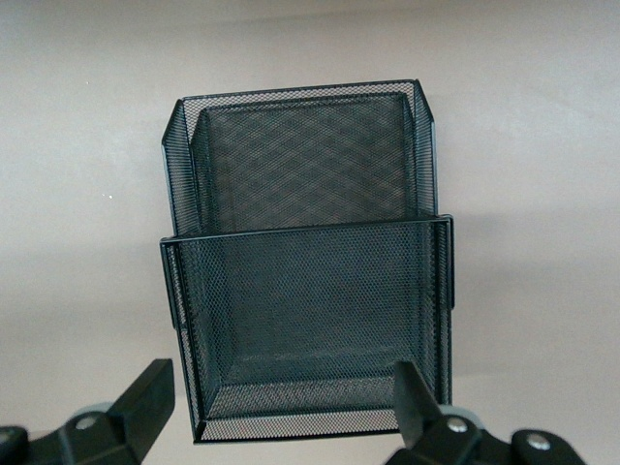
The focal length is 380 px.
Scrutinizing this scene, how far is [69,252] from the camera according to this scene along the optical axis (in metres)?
0.48

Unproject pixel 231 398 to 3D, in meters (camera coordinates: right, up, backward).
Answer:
(-0.088, -0.179, -0.406)

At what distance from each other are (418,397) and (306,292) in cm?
36.3

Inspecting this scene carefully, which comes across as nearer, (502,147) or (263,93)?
(263,93)

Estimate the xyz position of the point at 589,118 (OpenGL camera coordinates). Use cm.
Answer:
(33.1, 13.8, -44.3)

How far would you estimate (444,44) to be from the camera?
0.43 metres

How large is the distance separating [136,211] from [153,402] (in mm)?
392

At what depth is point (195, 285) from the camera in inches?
14.83

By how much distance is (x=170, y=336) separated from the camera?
49.9 cm

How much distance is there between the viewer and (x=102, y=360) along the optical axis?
506 mm

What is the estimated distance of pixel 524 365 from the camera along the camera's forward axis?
0.49m

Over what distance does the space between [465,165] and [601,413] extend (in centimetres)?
38.8

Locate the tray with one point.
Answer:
[305, 261]

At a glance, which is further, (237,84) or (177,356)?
(177,356)

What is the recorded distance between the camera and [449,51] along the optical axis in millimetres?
435

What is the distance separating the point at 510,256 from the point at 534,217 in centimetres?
5.6

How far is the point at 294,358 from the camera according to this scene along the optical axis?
0.49m

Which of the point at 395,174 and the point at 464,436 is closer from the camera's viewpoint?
the point at 464,436
